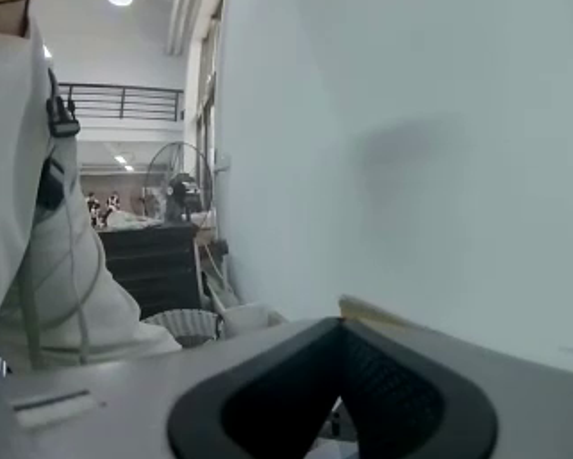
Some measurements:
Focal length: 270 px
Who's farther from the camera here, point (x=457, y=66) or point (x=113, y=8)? point (x=113, y=8)
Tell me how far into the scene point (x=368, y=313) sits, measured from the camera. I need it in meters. 0.62
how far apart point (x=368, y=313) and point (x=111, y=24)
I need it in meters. 6.86
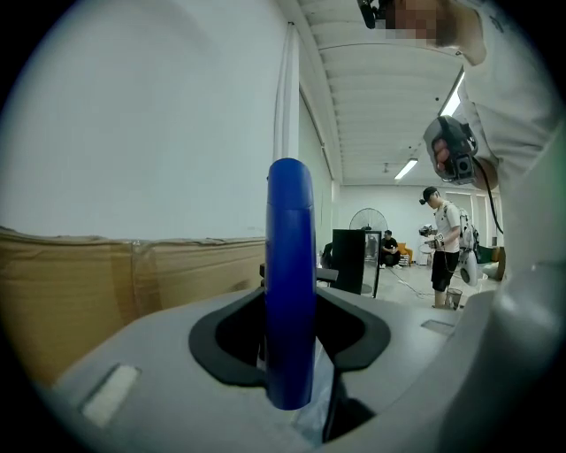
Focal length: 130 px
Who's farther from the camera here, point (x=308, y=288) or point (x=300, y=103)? point (x=300, y=103)
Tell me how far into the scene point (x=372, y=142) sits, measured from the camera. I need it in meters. 2.25
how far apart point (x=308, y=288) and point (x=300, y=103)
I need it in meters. 1.79
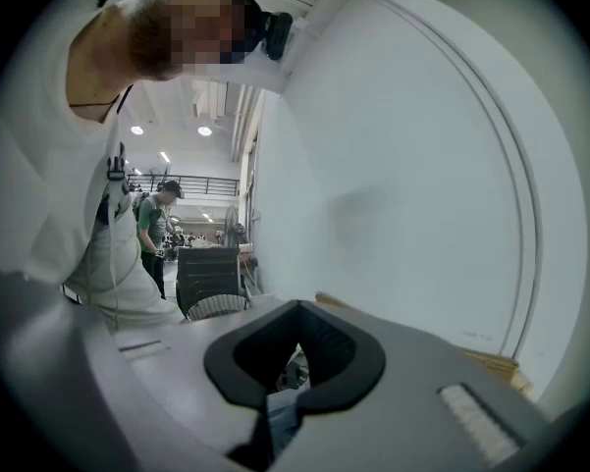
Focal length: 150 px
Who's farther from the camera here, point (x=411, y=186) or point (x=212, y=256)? point (x=212, y=256)
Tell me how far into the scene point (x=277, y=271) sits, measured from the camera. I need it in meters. 1.14
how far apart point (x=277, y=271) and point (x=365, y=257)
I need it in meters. 0.82
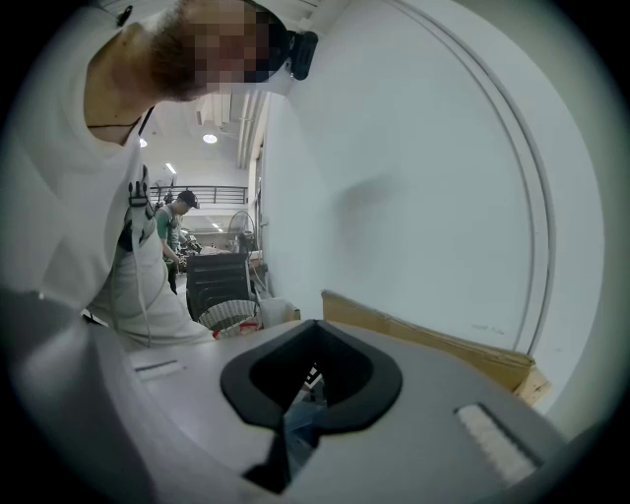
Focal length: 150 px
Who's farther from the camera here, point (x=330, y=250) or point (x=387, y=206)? point (x=330, y=250)
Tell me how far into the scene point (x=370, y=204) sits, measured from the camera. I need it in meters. 0.42
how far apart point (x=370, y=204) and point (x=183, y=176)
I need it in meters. 6.94
